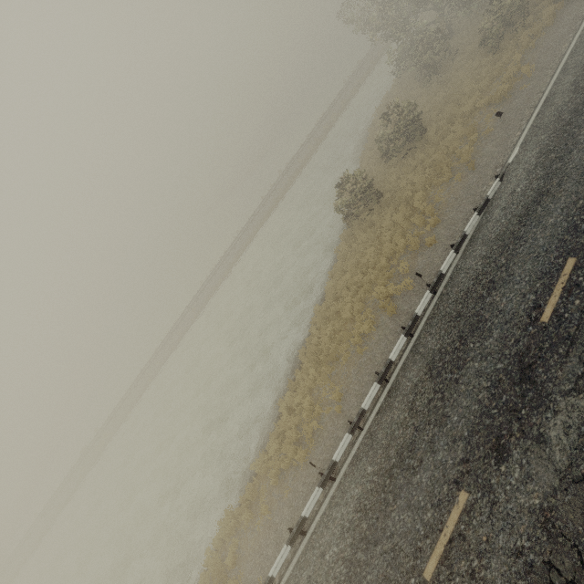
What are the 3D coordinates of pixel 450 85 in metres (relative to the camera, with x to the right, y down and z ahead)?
(11.29, -14.74, 20.83)

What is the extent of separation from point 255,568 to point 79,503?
105 feet

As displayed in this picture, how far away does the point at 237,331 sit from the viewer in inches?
1006

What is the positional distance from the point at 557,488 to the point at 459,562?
2.82 meters

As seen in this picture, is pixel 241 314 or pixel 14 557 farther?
pixel 14 557

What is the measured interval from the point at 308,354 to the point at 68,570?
1146 inches

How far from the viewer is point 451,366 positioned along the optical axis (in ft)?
31.4

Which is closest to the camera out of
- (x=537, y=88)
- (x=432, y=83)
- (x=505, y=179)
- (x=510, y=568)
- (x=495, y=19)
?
(x=510, y=568)

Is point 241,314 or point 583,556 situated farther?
point 241,314

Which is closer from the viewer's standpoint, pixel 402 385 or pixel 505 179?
pixel 402 385

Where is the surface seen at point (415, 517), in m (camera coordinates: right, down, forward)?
(3.38, 6.18, 7.98)

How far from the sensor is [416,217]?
49.1 ft

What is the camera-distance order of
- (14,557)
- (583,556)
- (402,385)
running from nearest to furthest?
(583,556), (402,385), (14,557)

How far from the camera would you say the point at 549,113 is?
12.6 metres

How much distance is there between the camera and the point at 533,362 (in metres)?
7.98

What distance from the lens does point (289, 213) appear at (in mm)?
32875

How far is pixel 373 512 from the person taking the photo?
8852mm

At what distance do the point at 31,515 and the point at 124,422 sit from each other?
1017 inches

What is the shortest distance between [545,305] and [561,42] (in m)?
15.9
